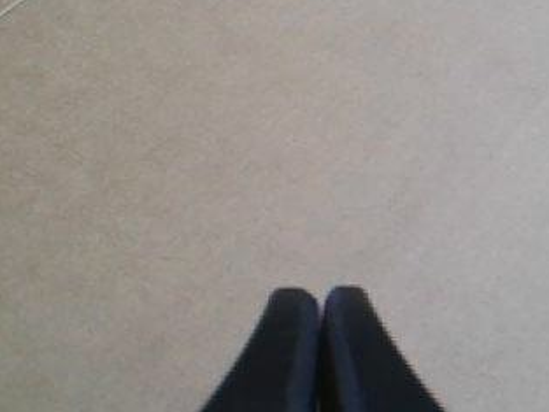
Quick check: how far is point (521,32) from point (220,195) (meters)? 0.133
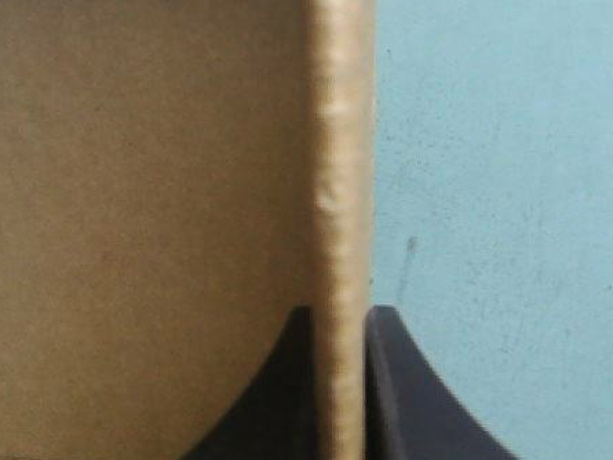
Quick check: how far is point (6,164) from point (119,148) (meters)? 0.030
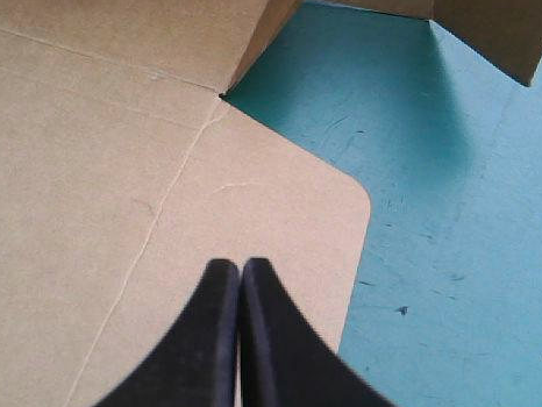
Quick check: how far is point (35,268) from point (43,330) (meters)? 0.030
